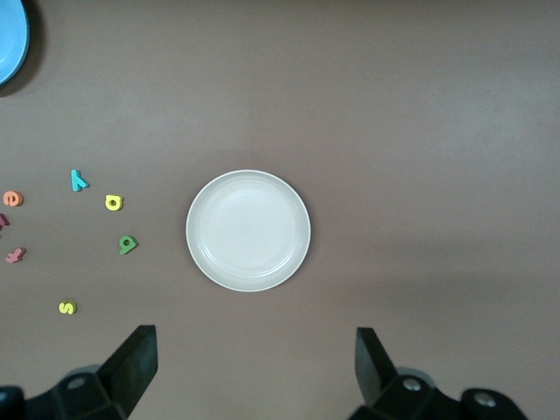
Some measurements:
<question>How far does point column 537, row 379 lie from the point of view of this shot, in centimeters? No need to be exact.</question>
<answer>59 centimeters, roughly.</answer>
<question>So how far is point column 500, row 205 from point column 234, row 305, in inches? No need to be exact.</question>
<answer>~19 inches</answer>
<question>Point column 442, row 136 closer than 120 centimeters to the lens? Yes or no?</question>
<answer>Yes</answer>
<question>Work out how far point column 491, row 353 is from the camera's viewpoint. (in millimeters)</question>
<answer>Its depth is about 585 millimeters.</answer>
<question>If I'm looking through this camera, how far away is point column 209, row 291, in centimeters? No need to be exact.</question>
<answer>Its depth is about 58 centimeters.</answer>
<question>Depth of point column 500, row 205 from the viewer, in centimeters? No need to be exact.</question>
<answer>Roughly 55 centimeters.</answer>
